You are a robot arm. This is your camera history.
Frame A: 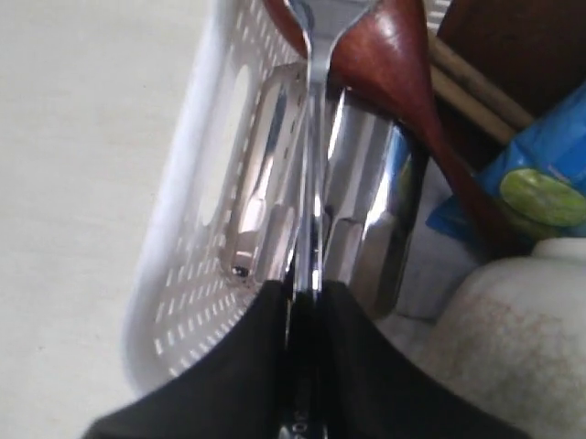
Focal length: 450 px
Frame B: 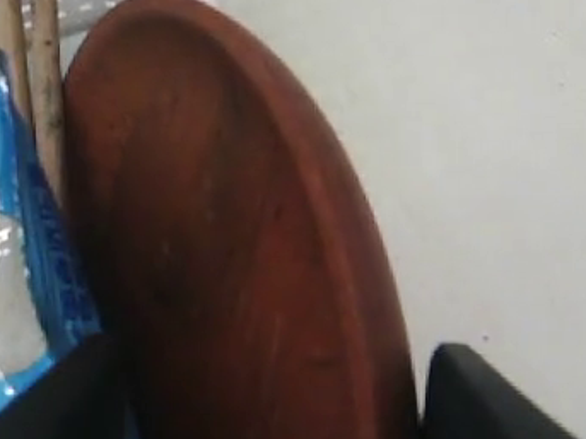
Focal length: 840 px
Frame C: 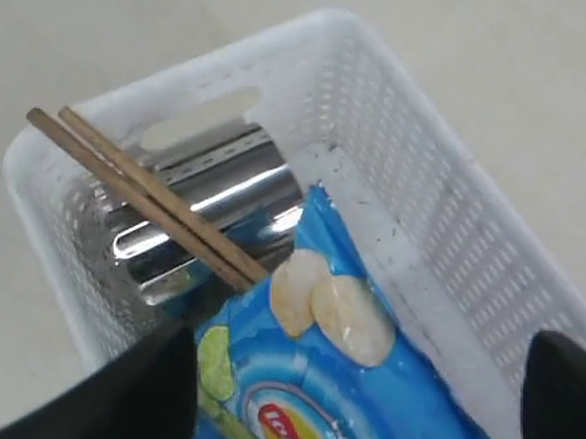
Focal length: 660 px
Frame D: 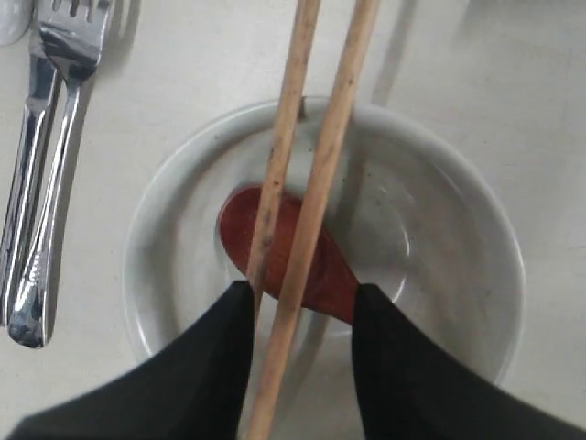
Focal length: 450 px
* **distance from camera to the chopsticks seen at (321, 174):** 12.9 cm
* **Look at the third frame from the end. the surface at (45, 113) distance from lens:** 18.1 cm
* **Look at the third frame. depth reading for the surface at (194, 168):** 26.7 cm
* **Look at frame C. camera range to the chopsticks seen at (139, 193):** 23.2 cm
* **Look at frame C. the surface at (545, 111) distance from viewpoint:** 34.9 cm
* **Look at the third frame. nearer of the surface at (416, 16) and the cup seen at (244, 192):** The cup seen at (244, 192)
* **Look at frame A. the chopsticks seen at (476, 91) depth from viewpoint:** 14.5 cm
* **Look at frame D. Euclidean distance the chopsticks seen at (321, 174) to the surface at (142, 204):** 6.0 cm
